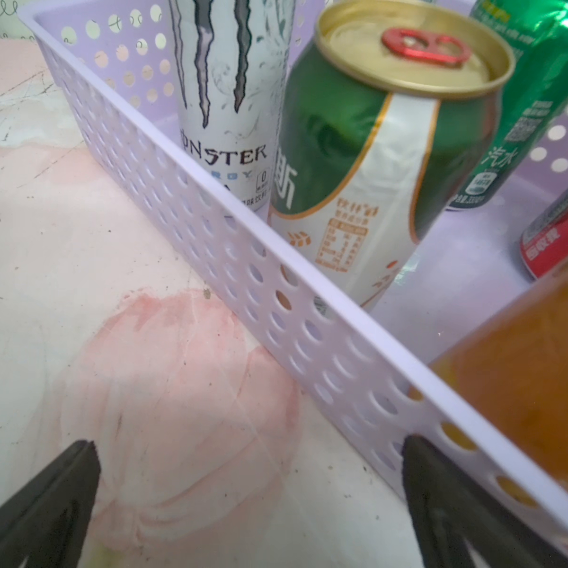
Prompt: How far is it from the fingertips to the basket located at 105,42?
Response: 235 mm

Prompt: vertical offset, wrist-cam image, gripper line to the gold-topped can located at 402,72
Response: Up by 95 mm

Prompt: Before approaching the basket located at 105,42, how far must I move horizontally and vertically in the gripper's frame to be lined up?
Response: Left by 91 mm and up by 121 mm

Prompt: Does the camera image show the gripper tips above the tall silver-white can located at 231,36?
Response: No

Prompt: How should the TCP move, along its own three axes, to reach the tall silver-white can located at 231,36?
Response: Left by 7 mm, up by 110 mm and forward by 90 mm

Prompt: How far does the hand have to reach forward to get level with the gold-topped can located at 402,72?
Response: 33 mm

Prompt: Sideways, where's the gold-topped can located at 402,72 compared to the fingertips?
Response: Right by 39 mm

